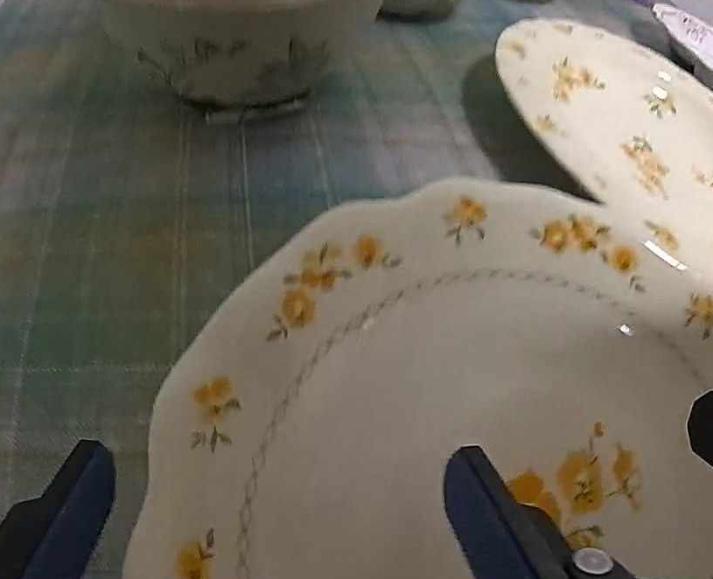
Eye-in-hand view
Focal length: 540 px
Please estimate how far the surface at column 415, row 226 lies from the surface at column 370, row 361. Report lengths in centimetres. Just the number.
4.2
Find which of the surface at column 370, row 361 and the surface at column 59, row 226 lies farther from the camera.
surface at column 59, row 226
The surface at column 178, row 570 or the surface at column 477, row 17, farther from camera?
surface at column 477, row 17
